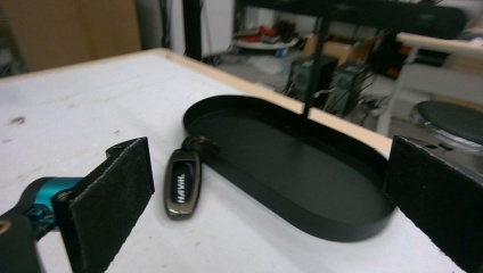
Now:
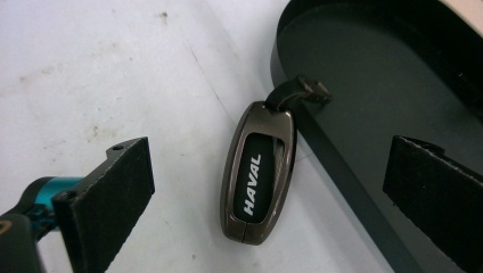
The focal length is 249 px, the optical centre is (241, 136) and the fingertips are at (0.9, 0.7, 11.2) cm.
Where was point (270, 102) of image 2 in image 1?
[183, 147]
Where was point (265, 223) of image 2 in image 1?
[190, 202]
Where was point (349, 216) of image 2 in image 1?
[244, 196]
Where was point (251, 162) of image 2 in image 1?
[178, 178]
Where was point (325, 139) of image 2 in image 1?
[223, 162]
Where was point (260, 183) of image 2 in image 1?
[186, 186]
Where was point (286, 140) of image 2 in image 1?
[195, 161]
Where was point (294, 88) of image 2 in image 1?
[194, 137]
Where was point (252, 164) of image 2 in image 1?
[179, 179]
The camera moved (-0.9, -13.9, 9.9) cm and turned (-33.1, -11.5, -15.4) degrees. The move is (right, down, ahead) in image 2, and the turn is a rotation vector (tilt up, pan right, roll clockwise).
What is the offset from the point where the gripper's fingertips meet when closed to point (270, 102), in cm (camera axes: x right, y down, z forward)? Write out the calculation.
In image 1: (183, 147)
Lens distortion: small
Corrected for the turn = (183, 147) rotated by (33.1, 11.5, 15.4) degrees = (250, -20)
Disparity in y = -20 − 102 = -122 px
Pixels from centre = -20 − 136 = -156 px
Depth = (focal length × move down − pixels from centre × move ahead) / disparity = (249 × (-13.9) − (-156) × 9.9) / (-122) = (-3461.1 − (-1544.4)) / (-122) = -1916.7 / (-122) = 15.7 cm
Right of the camera = (x − centre x) × depth / focal length = (270 − 241) × 15.7 / 249 = 1.8 cm
Down from the camera = (y − centre y) × depth / focal length = (102 − 136) × 15.7 / 249 = -2.1 cm
Offset = (right, down, depth) − fingertips = (1.8, -2.1, 15.7) − (0.9, 0.7, 11.2) = (0.9, -2.8, 4.5) cm
If I closed now, would that point be between the fingertips? no
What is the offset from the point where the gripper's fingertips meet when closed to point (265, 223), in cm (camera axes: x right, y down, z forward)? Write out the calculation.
In image 1: (190, 202)
Lens distortion: small
Corrected for the turn = (190, 202) rotated by (33.1, 11.5, 15.4) degrees = (245, 46)
Disparity in y = 46 − 223 = -177 px
Pixels from centre = 46 − 136 = -90 px
Depth = (focal length × move down − pixels from centre × move ahead) / disparity = (249 × (-13.9) − (-90) × 9.9) / (-177) = (-3461.1 − (-891)) / (-177) = -2570.1 / (-177) = 14.5 cm
Right of the camera = (x − centre x) × depth / focal length = (265 − 241) × 14.5 / 249 = 1.4 cm
Down from the camera = (y − centre y) × depth / focal length = (223 − 136) × 14.5 / 249 = 5.1 cm
Offset = (right, down, depth) − fingertips = (1.4, 5.1, 14.5) − (0.9, 0.7, 11.2) = (0.5, 4.4, 3.3) cm
If I closed now, would that point be between the fingertips? no
